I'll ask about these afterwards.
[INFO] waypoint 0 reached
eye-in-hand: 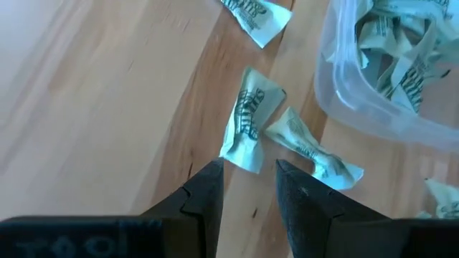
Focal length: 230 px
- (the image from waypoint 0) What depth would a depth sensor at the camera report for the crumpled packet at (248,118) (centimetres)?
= 13
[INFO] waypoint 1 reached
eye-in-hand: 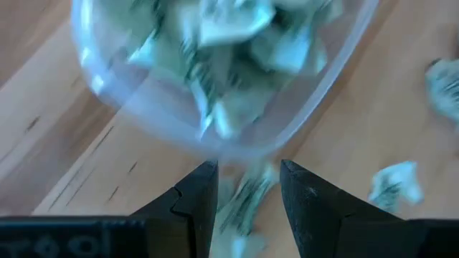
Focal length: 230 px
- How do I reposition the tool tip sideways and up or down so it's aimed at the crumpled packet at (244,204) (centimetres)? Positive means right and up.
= [+0, -3]
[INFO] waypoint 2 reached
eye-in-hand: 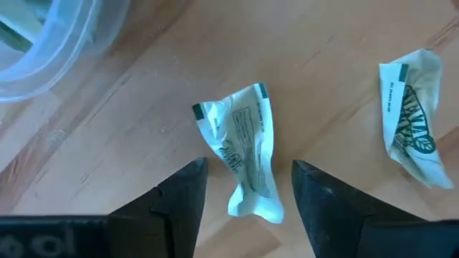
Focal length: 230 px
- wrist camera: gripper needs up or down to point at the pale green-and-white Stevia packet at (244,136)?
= up
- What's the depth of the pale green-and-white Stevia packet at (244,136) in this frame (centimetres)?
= 10
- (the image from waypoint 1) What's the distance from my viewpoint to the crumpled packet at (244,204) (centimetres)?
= 13
